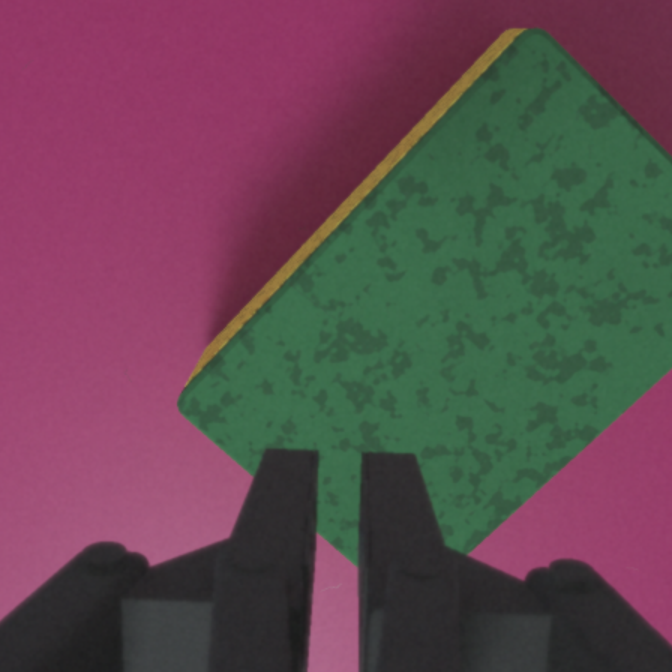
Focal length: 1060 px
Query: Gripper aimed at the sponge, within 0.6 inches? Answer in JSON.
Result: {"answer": false}
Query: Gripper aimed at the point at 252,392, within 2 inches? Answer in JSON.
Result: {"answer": true}
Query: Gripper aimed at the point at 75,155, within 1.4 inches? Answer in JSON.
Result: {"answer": false}
